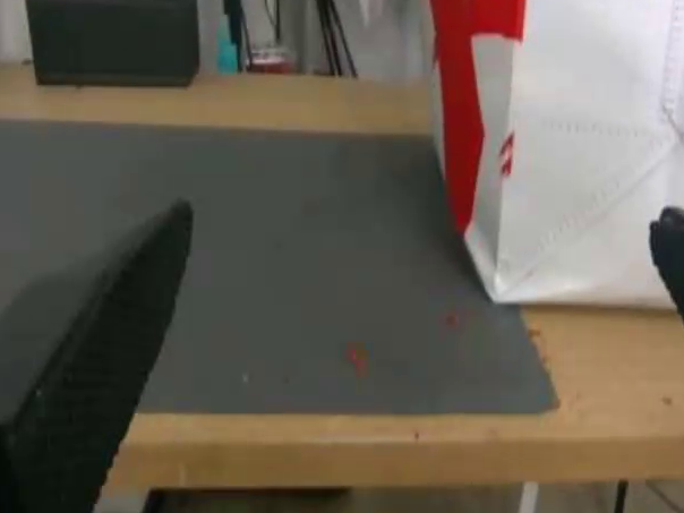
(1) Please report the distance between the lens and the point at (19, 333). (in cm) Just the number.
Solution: 8.2
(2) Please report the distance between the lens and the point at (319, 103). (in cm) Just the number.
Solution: 74.1
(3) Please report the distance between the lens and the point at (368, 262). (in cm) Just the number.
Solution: 39.8
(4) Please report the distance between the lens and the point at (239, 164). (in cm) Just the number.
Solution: 54.4
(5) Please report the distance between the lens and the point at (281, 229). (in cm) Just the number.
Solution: 43.4
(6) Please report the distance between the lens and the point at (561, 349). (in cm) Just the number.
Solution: 32.0
